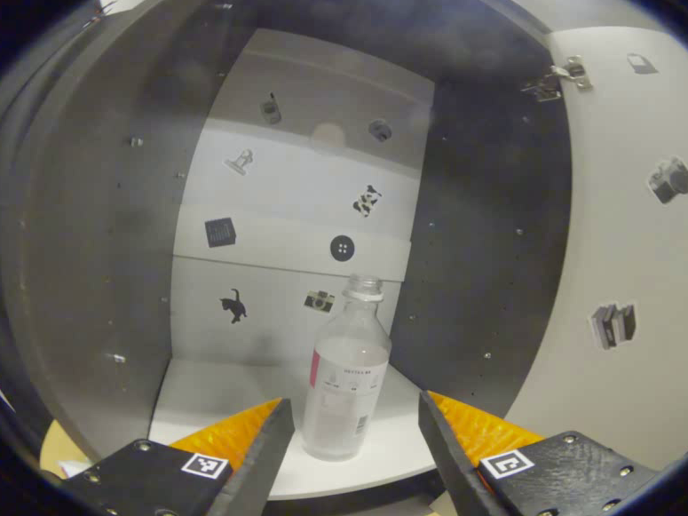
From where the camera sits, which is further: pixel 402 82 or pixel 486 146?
pixel 402 82

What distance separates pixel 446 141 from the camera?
17.18 inches

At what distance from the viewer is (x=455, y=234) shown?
0.40m

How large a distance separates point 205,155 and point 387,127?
0.32 meters

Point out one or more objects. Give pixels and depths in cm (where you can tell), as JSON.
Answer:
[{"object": "white shelf", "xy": [207, 392], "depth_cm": 30.5}, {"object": "cabinet door", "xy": [668, 281]}, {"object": "clear plastic bottle", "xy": [345, 378]}]

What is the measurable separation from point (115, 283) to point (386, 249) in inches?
16.43

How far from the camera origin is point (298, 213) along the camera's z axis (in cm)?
42.7

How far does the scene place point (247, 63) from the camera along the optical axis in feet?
1.14

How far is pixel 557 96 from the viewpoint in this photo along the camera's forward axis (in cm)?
21.8

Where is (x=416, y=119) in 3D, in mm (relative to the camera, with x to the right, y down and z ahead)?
(141, -310, 484)

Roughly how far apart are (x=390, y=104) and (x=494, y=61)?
0.22 metres

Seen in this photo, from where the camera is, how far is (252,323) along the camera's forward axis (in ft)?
1.38

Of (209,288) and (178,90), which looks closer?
(178,90)

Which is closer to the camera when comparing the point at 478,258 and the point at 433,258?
the point at 478,258

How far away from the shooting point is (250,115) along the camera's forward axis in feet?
1.22

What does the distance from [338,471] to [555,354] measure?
0.837 feet

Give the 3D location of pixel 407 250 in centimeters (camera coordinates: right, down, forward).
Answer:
(11.7, -1.5, 50.8)

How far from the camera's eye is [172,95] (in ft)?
0.54
